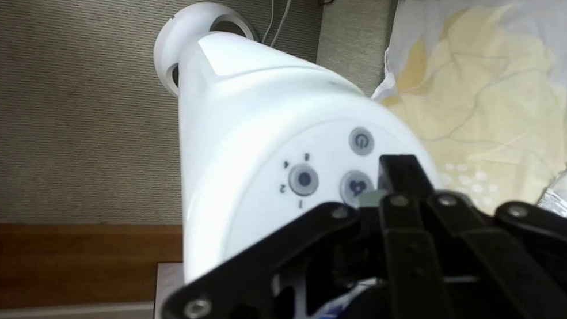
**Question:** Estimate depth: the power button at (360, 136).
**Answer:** Around 180 millimeters.

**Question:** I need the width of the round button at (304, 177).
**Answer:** Around 12 millimeters.

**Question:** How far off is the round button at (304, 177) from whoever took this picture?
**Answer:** Around 167 millimeters.

